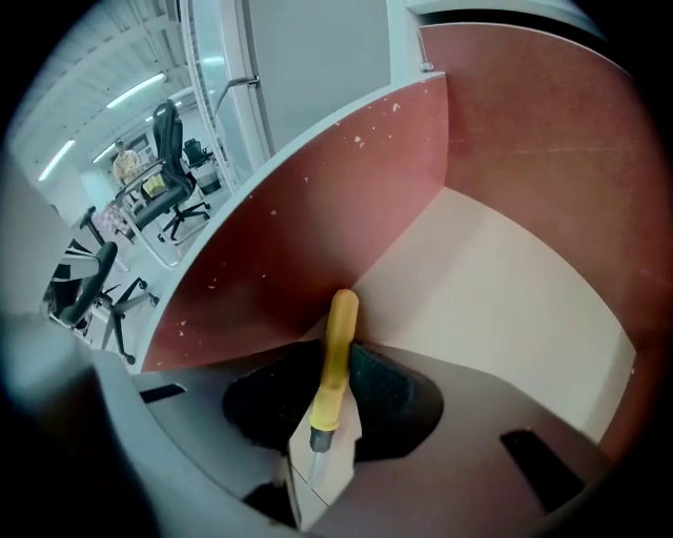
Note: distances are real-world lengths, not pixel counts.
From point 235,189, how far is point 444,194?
918 mm

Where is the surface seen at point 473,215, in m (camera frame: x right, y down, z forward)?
(0.113, -0.041, 0.103)

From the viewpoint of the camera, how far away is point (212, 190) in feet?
6.295

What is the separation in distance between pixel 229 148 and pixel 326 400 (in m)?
0.604

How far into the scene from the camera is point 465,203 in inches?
4.30

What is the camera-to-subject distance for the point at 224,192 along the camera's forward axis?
5.850 feet

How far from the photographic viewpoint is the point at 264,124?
0.776ft

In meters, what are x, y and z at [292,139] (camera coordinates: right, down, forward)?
(-0.095, -0.282, 0.291)

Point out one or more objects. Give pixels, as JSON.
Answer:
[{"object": "drawer", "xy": [494, 304]}, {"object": "screwdriver", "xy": [330, 384]}]

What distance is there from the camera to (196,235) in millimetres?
1118

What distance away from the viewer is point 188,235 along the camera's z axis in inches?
44.62

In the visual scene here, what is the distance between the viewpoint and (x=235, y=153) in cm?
34.3

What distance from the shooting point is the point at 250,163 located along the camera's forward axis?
27.5 centimetres
